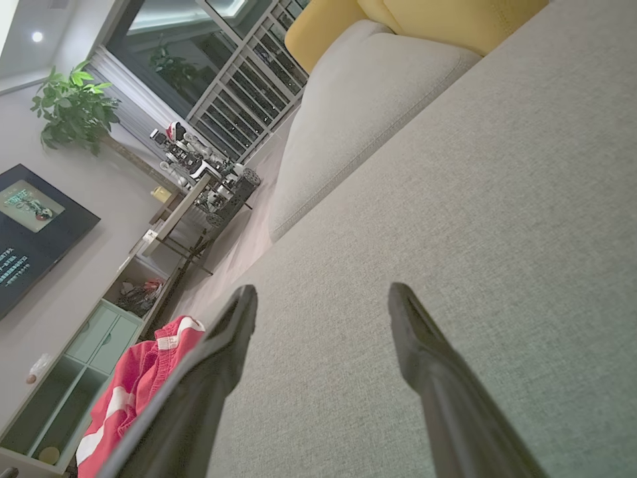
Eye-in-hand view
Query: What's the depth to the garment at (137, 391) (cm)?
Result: 43.5 centimeters
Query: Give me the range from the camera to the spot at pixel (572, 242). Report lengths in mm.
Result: 174 millimeters
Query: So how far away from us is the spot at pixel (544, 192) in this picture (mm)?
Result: 204 millimeters
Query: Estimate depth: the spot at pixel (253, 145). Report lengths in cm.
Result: 441.0 centimeters
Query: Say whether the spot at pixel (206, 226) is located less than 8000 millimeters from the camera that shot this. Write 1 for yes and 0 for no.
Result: 1
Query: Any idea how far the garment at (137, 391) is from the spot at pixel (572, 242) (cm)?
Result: 51.4 centimeters
